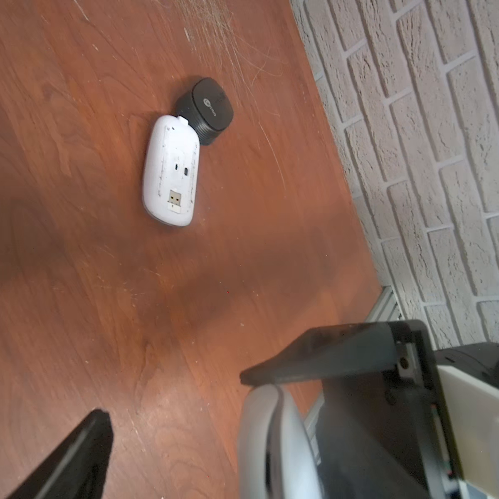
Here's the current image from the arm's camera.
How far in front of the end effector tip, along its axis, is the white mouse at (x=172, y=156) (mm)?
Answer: 232 mm.
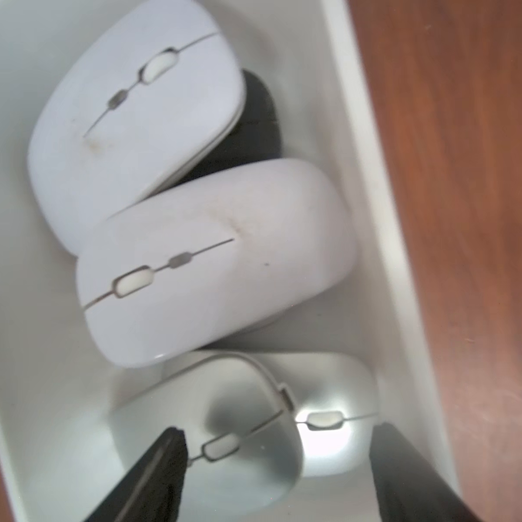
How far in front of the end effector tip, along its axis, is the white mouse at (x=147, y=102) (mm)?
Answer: 58 mm.
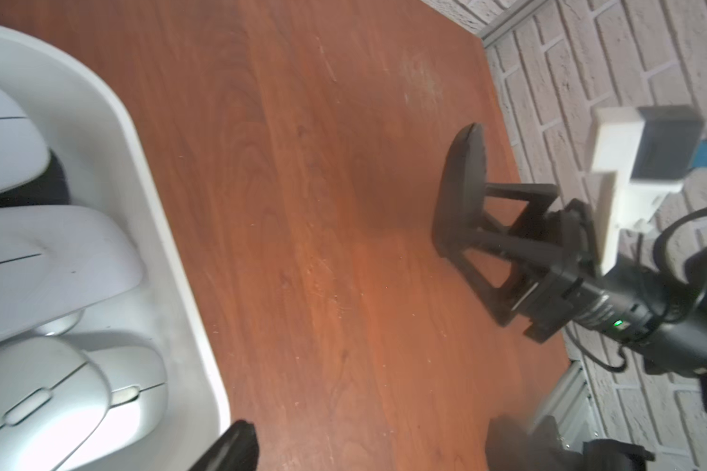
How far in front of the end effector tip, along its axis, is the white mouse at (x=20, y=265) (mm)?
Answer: 70 mm.
